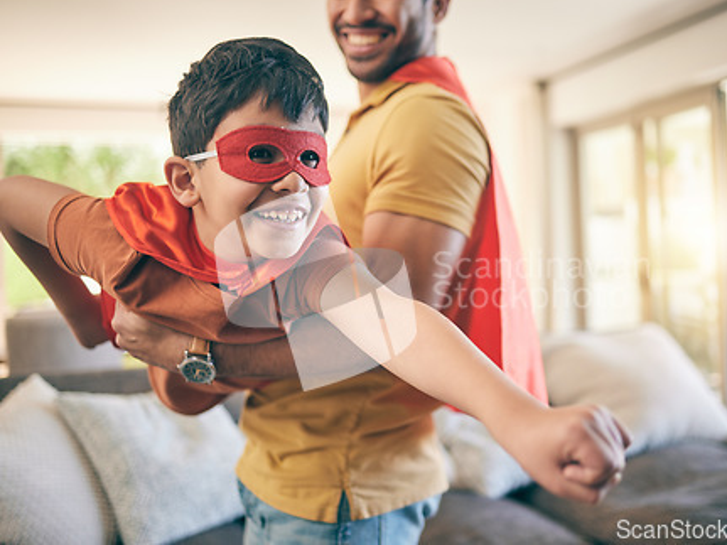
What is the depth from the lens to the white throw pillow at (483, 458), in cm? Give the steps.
Edge pixels: (435, 413), (509, 493)
Actual size across the view ≈ 28.8 cm
Size in the image = sqrt((509 - 435)^2 + (493 - 413)^2) = 109 px
Focal length ≈ 610 px
Depth = focal length * actual size / size in the image = 610 * 28.8 / 109 = 161.2 cm
